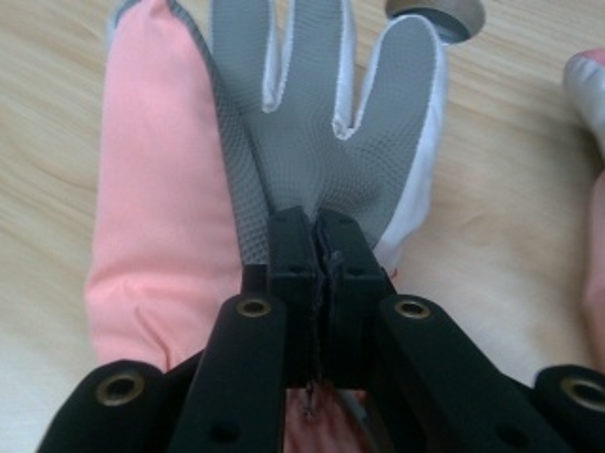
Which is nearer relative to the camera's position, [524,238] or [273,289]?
[273,289]

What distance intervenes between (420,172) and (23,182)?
16.0cm

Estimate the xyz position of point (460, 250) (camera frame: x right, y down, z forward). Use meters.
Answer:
(0.059, 0.009, 0.159)

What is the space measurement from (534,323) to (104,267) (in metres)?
0.147

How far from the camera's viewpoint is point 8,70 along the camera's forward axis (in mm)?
192

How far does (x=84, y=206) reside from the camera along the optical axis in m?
0.161

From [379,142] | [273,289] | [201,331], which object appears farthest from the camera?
[379,142]

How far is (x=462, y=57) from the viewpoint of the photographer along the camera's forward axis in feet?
0.661

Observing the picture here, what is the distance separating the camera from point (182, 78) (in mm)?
147

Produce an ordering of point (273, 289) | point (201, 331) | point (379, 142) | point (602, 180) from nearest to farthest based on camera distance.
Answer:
point (273, 289)
point (201, 331)
point (379, 142)
point (602, 180)

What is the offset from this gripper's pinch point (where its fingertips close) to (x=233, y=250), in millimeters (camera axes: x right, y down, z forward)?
(-20, -1, 9)

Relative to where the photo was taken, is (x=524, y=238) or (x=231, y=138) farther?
(x=524, y=238)

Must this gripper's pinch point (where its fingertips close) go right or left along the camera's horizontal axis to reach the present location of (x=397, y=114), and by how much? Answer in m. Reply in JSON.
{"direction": "right", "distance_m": 0.032}

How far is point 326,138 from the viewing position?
0.141 m

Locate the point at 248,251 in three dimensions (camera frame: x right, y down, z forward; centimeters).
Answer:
(-1.5, 0.7, 11.0)

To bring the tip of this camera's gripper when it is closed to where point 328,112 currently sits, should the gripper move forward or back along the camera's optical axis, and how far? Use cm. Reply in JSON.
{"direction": "forward", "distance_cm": 3.5}

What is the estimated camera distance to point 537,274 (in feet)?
0.511

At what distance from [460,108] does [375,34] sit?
0.190 feet

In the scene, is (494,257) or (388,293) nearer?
(388,293)

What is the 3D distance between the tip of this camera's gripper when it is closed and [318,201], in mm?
21

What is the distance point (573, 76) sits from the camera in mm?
156

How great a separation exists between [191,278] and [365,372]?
63mm

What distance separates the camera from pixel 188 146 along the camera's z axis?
13.8 cm

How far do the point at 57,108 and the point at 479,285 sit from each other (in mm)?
197

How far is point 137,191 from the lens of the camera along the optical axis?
138 millimetres

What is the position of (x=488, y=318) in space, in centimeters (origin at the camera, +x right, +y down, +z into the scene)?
(6.4, 3.2, 14.8)

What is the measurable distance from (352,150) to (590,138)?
115 millimetres
